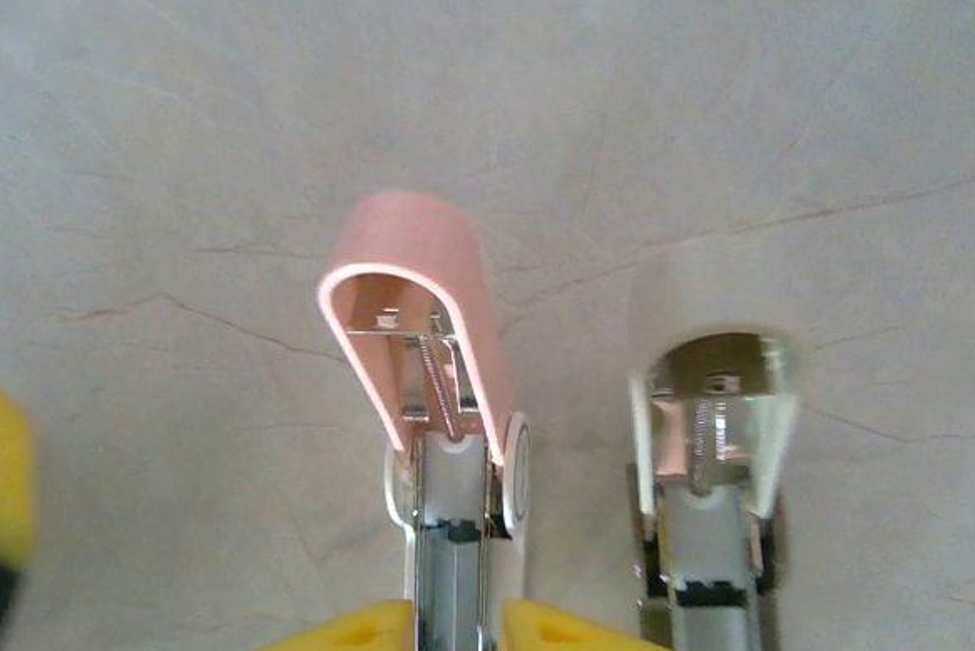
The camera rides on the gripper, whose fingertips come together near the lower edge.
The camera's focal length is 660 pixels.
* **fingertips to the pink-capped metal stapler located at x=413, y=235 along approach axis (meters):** 0.025
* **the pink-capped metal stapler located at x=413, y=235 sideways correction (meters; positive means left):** 0.006
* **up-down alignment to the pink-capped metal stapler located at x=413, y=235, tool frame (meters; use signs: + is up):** 0.051
